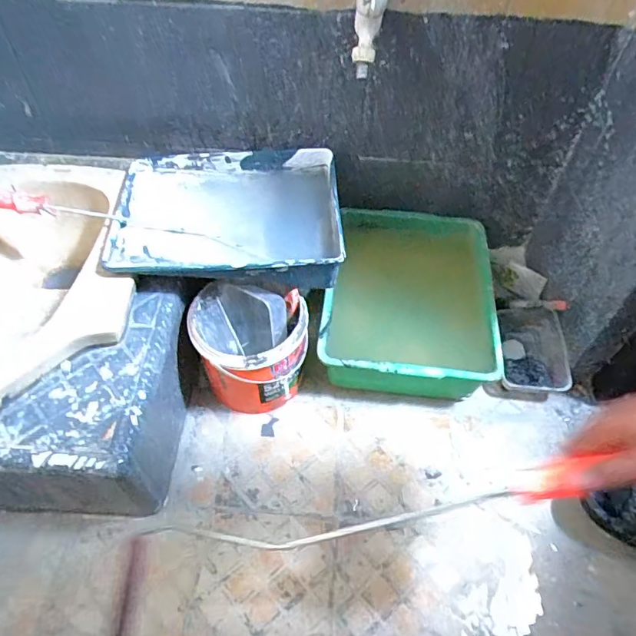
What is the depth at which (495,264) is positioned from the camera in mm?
1046

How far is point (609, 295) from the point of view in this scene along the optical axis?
758 millimetres

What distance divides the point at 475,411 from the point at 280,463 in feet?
1.202

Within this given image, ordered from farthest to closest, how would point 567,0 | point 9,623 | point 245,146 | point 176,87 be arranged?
point 245,146
point 176,87
point 567,0
point 9,623

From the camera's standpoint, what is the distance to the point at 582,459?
0.412 metres

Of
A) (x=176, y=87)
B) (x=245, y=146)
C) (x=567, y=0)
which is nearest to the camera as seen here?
(x=567, y=0)

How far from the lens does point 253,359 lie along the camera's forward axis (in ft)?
2.357

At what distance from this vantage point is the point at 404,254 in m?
1.025

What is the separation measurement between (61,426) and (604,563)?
0.803 meters

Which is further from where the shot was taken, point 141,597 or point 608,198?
point 608,198

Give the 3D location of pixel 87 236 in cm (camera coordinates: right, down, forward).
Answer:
(-45.1, -16.0, 94.3)

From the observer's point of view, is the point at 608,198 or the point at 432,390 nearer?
the point at 608,198

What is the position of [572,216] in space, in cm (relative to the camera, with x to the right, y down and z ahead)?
(46.1, -18.4, 87.0)

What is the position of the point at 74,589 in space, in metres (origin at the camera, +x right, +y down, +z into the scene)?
(-0.350, 0.391, 0.694)

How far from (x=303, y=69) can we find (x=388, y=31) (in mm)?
152

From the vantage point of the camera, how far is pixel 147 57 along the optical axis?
81.1 cm

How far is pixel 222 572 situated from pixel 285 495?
143 mm

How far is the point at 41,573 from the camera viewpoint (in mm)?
704

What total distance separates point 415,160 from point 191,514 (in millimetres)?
756

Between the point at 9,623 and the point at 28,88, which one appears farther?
the point at 28,88

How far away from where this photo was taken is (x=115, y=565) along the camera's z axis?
71.2cm

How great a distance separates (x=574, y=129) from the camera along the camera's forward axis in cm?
89.0

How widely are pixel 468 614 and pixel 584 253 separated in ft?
1.967
